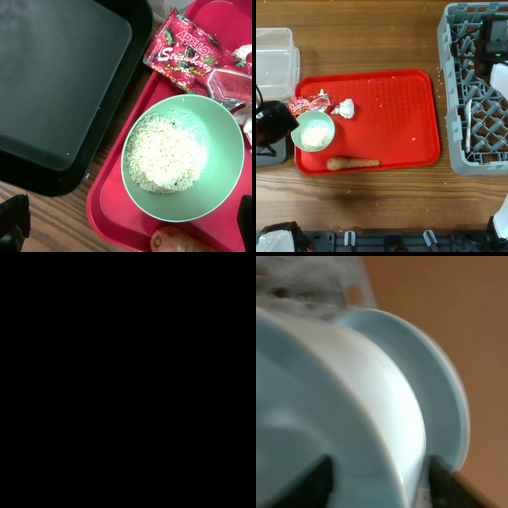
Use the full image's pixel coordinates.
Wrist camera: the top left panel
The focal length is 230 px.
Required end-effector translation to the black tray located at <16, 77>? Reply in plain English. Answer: 109 millimeters to the left, 22 millimeters up and 135 millimeters forward, gripper frame.
